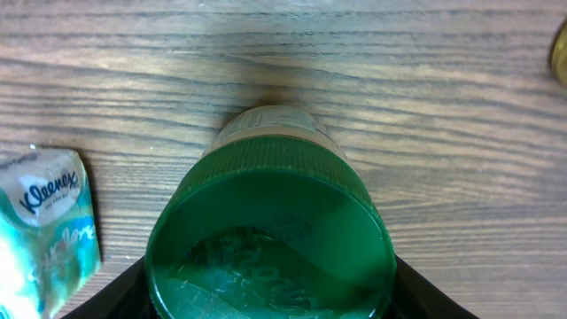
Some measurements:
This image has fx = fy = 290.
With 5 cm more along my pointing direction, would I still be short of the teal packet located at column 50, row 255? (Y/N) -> N.
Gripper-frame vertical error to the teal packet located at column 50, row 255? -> Down 2.2 cm.
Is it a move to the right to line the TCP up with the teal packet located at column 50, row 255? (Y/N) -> N.
